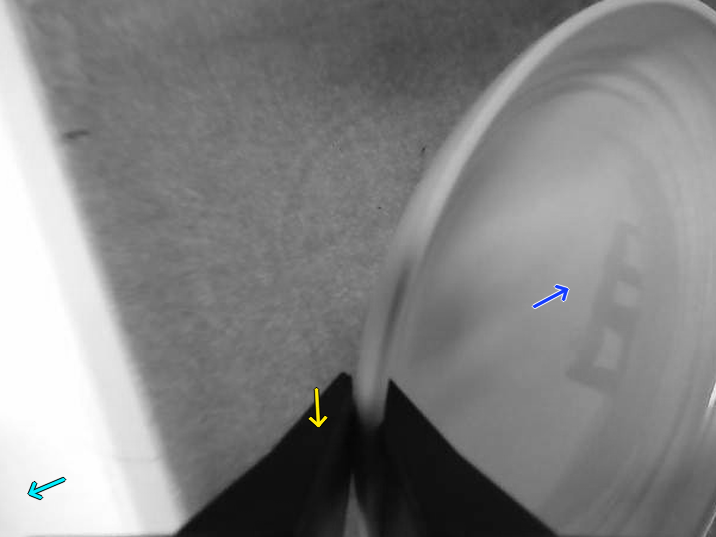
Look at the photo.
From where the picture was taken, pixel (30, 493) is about 0.200m away.
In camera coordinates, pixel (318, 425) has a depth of 0.096m.
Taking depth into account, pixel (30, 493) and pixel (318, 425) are 0.164m apart.
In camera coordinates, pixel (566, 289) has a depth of 0.165m.
